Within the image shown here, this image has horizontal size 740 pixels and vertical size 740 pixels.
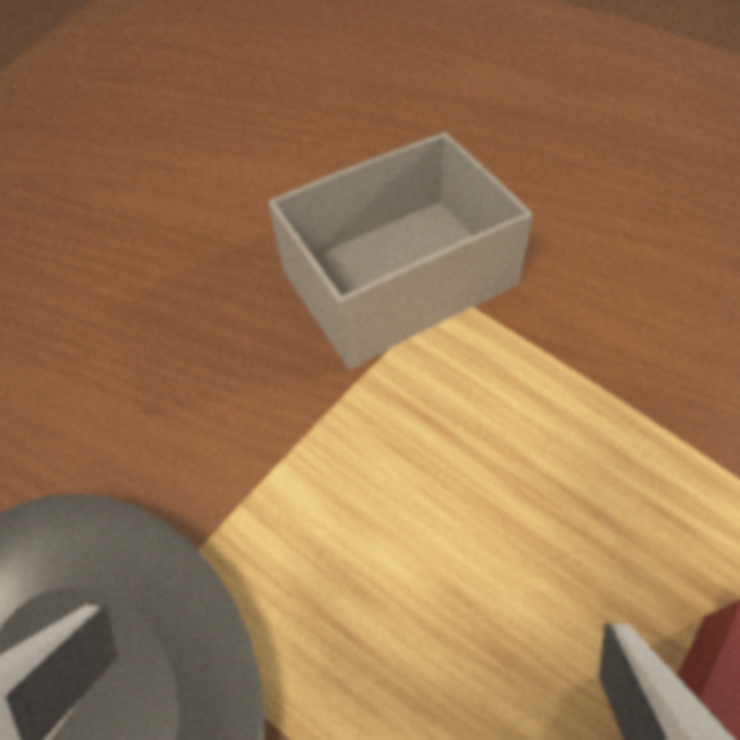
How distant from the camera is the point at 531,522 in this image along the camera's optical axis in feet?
0.805

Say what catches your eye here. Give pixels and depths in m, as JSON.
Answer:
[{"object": "plate", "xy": [139, 727], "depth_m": 0.205}, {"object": "bin", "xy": [395, 232], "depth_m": 0.332}]

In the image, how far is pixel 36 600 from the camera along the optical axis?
23.4 centimetres

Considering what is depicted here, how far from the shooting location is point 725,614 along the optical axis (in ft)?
0.635

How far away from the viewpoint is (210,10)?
1.693ft

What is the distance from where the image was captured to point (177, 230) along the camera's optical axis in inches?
13.75

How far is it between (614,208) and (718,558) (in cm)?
21.1

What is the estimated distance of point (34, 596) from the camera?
235mm

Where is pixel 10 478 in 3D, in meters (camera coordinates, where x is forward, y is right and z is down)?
(0.270, -0.178, 0.051)

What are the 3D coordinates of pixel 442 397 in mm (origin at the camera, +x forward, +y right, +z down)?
(279, 32, 13)

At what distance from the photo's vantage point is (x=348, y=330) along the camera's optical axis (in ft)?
0.875

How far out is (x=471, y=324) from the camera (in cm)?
30.0
